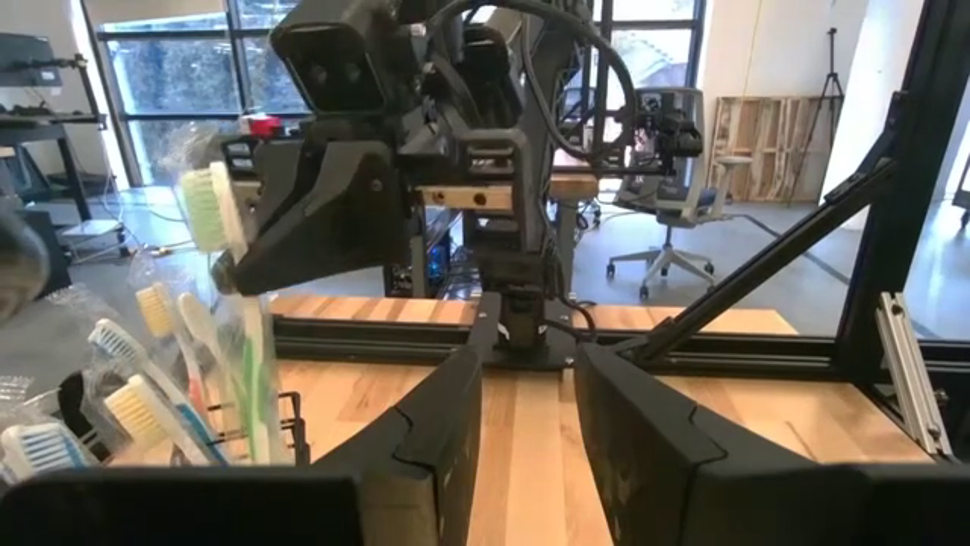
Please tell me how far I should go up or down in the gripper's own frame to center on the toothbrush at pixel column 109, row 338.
6.3 cm down.

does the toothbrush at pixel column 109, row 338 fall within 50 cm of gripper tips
Yep.

